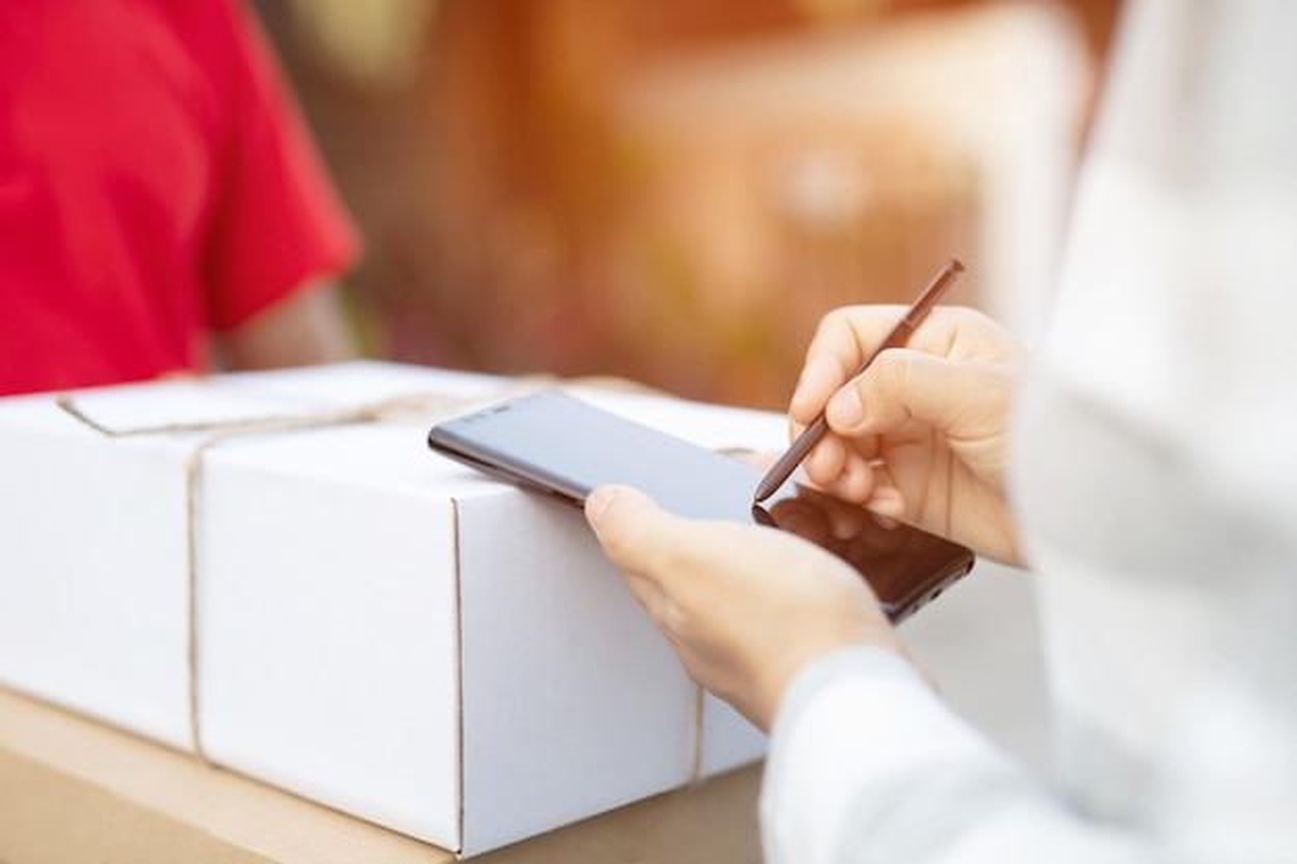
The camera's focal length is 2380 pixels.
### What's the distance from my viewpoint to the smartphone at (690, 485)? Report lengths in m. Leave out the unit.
0.675

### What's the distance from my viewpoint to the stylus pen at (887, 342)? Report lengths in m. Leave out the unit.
0.718

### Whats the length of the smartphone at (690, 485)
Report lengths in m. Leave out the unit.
0.155

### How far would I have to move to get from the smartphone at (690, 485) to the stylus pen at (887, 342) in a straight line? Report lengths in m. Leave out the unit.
0.085

